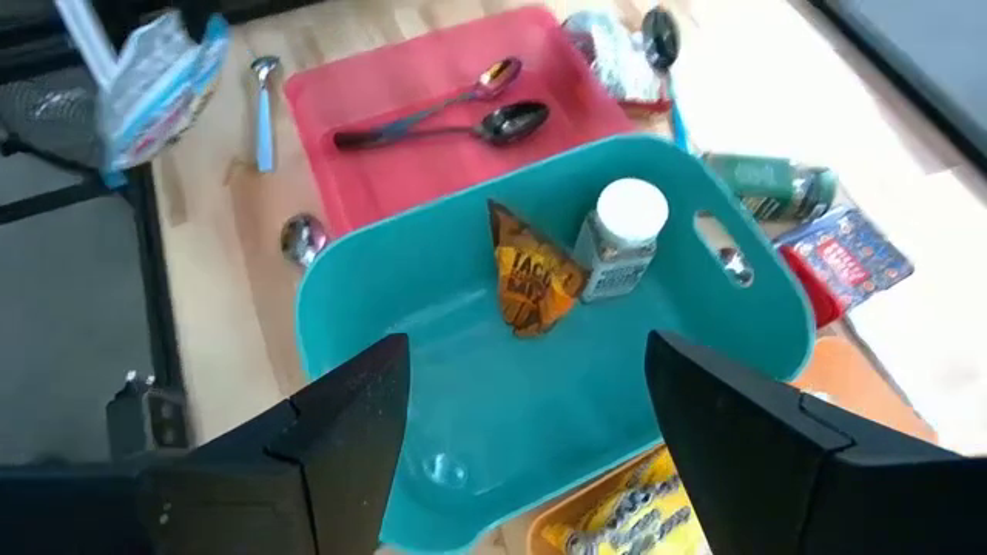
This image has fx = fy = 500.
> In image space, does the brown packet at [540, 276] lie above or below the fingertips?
above
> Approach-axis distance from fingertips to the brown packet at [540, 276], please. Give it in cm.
approx. 21.7 centimeters
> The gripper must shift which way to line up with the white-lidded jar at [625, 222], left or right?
right
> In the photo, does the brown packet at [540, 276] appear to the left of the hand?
no
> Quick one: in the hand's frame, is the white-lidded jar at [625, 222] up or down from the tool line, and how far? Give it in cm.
down 2.6 centimeters
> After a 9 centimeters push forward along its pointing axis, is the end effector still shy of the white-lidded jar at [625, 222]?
yes
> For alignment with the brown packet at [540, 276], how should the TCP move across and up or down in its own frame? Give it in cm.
right 2.2 centimeters; down 6.3 centimeters
